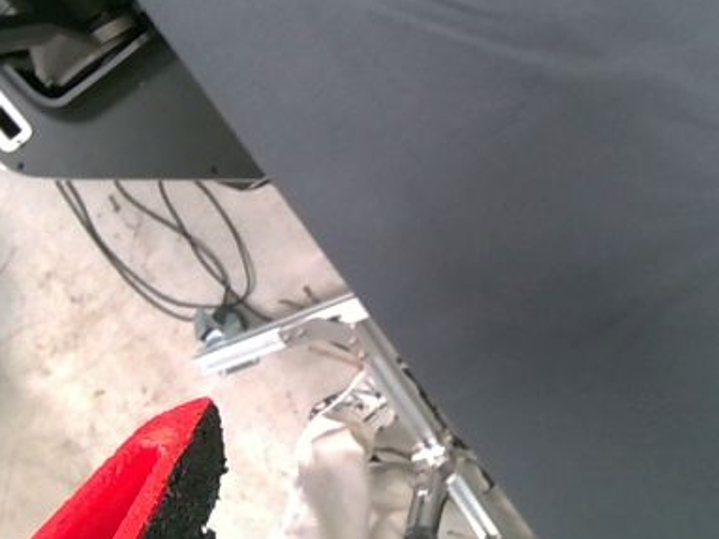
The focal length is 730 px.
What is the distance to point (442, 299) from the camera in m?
0.249

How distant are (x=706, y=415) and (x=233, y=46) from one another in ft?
0.661

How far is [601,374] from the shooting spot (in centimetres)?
24.9

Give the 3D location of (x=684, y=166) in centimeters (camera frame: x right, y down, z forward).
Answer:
(9.6, -3.1, 20.6)

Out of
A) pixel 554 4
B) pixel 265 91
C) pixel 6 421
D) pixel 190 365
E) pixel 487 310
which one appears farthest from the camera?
pixel 6 421

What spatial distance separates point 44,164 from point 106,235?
0.504 meters

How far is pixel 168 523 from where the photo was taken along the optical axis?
8.0 cm

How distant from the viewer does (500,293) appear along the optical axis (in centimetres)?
24.3

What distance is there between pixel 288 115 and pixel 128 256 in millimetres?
1311

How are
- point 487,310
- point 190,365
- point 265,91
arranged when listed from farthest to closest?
point 190,365, point 487,310, point 265,91

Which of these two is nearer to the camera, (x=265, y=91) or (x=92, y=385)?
(x=265, y=91)

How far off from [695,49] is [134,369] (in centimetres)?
156.0

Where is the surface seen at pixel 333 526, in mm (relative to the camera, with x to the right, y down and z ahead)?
(-42, 432, 1239)

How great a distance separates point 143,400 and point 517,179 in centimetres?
155.9

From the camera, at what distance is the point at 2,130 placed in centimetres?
95.3

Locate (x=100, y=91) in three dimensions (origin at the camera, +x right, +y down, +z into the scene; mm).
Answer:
(-310, -215, 890)

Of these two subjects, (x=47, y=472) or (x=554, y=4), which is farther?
(x=47, y=472)

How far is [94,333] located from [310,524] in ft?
2.176

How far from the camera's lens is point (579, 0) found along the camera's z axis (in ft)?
0.626

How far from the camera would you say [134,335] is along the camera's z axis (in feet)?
5.137

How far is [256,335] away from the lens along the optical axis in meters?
1.306

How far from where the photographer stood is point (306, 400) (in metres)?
1.532
